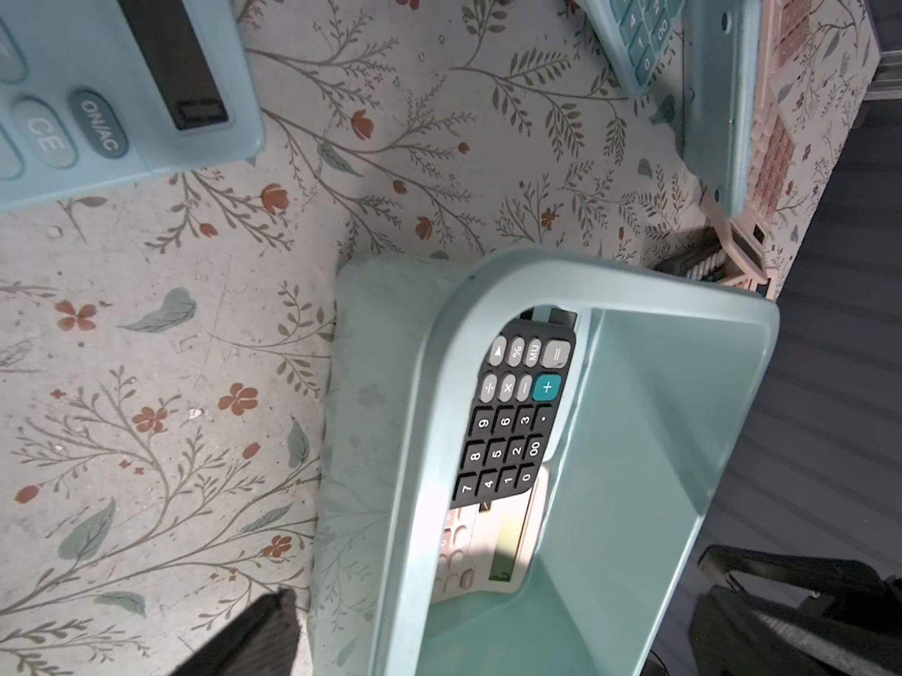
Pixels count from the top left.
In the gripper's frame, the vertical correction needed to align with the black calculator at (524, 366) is 22 millimetres down.
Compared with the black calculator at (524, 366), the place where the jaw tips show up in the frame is lower.
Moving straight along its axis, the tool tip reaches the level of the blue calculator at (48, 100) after 86 millimetres.
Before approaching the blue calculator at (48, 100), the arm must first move 133 millimetres left and 100 millimetres up.
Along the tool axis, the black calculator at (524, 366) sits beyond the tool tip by 166 millimetres.
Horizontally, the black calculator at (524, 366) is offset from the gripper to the right.
